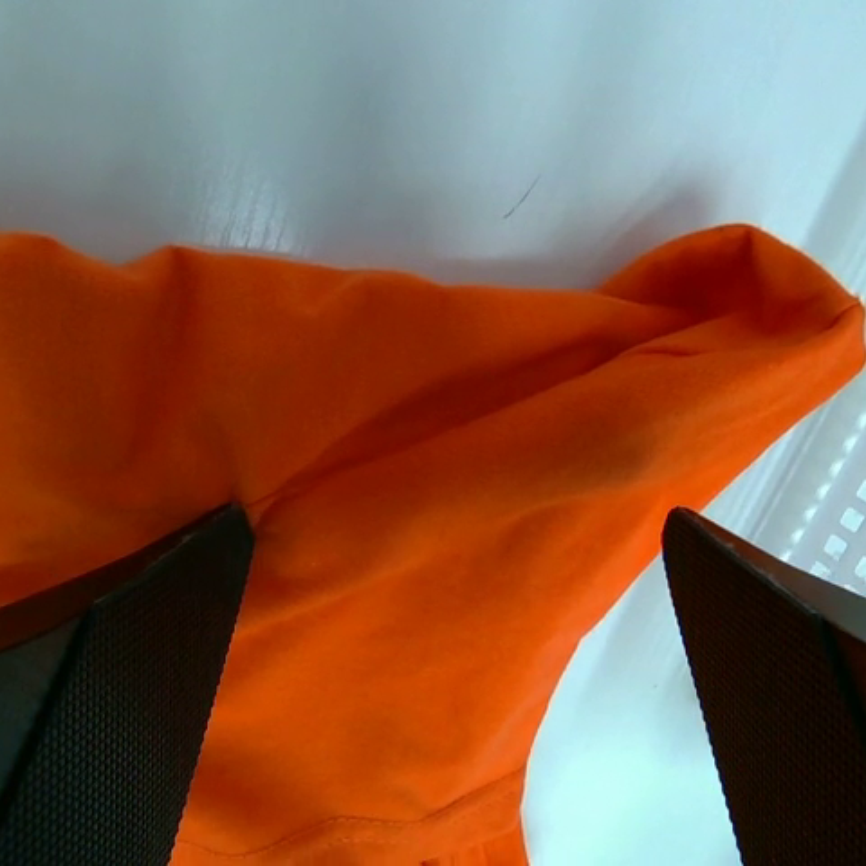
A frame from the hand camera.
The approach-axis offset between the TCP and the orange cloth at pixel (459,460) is 0.2 in.
